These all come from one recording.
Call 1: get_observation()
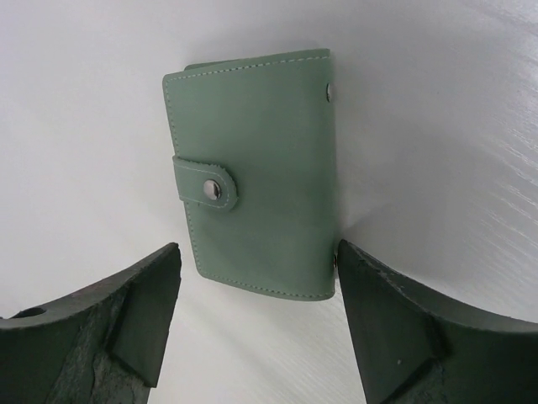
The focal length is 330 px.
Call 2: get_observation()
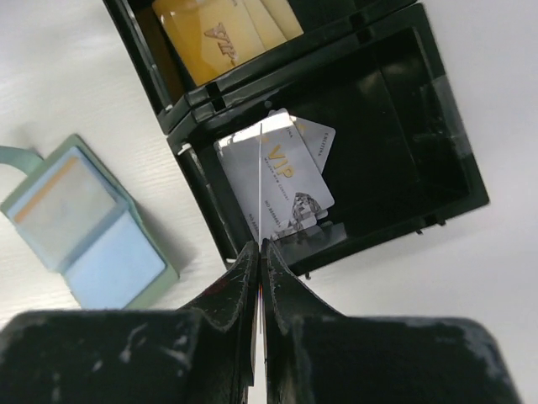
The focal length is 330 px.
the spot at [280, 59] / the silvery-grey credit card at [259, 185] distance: 10.6 centimetres
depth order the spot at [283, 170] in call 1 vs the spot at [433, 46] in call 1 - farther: the spot at [283, 170] in call 1
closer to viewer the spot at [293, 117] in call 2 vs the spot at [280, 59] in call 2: the spot at [280, 59] in call 2
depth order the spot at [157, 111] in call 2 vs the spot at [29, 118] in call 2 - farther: the spot at [29, 118] in call 2
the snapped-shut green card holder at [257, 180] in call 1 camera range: 14.1 centimetres
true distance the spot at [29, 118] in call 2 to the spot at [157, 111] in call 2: 13.6 centimetres
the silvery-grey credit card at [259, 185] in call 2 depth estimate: 26.7 centimetres
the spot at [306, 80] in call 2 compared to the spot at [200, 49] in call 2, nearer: the spot at [306, 80] in call 2
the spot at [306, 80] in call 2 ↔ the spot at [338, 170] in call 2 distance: 8.3 centimetres
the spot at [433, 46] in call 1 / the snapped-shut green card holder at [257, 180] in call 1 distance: 8.0 centimetres
